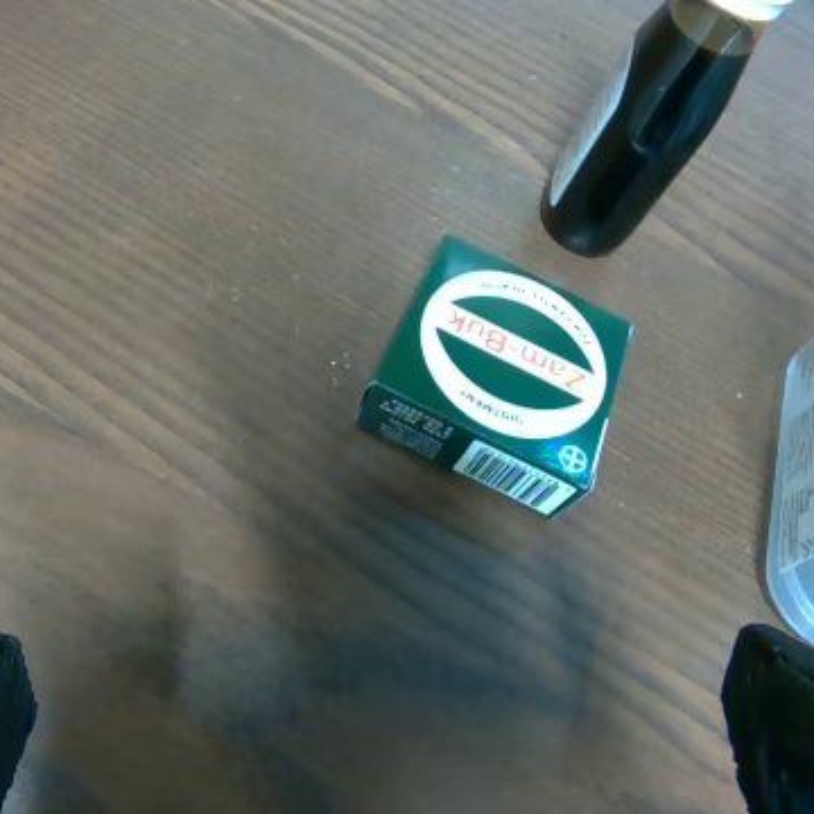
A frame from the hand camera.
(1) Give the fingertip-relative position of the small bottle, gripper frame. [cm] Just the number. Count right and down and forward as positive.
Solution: [8.8, -5.5, 16.4]
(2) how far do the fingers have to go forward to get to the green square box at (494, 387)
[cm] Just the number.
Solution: 11.2
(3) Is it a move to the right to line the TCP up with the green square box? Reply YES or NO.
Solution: YES.
